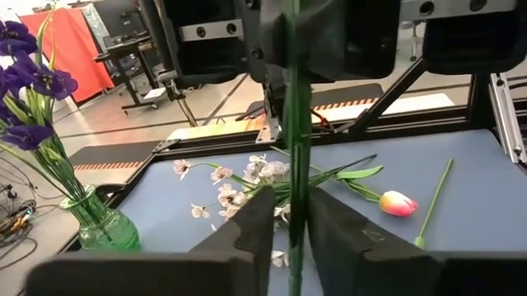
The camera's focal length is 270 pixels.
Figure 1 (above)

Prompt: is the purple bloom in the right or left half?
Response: left

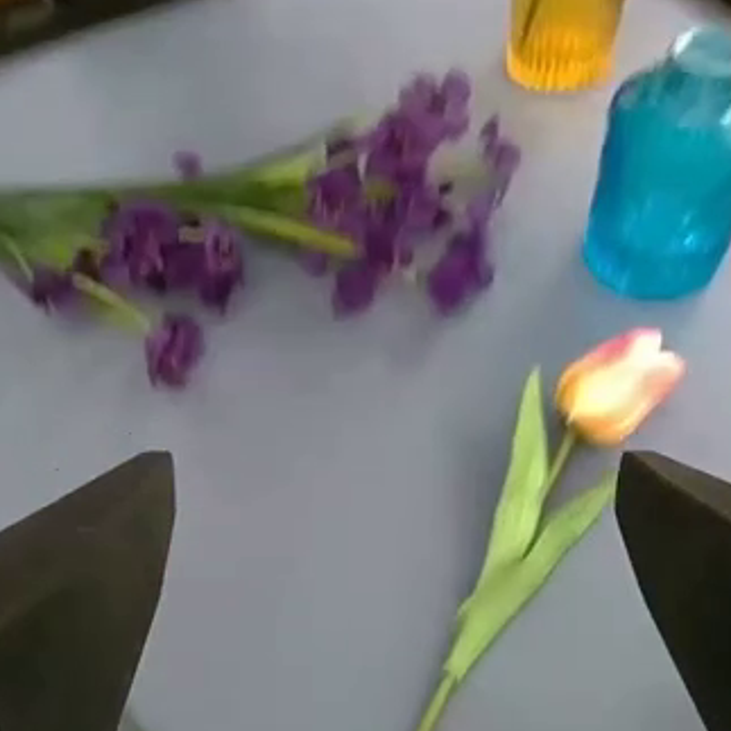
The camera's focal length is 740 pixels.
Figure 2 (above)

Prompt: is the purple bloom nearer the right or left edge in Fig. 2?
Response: left

